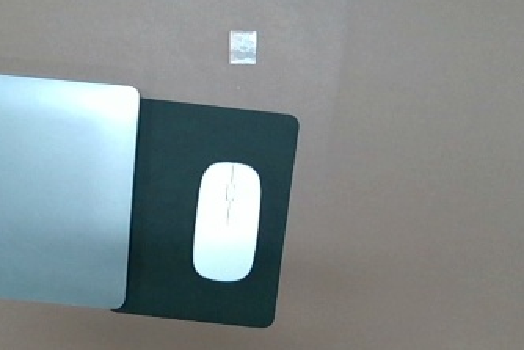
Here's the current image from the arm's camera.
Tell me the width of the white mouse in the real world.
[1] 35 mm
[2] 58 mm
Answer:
2
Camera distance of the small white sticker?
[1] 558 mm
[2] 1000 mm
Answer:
1
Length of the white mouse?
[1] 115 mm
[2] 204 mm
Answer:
1
